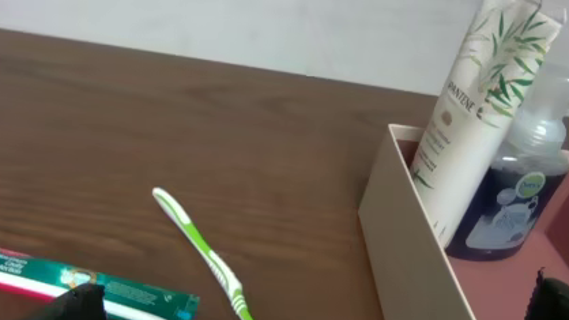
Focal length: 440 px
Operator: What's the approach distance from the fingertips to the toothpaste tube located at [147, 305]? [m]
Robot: It's 0.121 m.
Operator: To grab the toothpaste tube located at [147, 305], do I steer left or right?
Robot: Left for the toothpaste tube located at [147, 305].
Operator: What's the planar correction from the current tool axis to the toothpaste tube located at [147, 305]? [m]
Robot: Aligning the claw with the toothpaste tube located at [147, 305] in gripper coordinates takes 0.095 m to the left and 0.125 m down.
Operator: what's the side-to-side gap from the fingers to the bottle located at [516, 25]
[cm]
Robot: 11.9 cm to the right to line up with the bottle located at [516, 25].
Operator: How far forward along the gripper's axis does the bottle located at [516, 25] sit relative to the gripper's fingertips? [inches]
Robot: 7.4 in.
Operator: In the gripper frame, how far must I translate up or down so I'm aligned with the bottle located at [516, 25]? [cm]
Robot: The gripper's vertical error to the bottle located at [516, 25], expressed in its own frame, is 2.5 cm up.
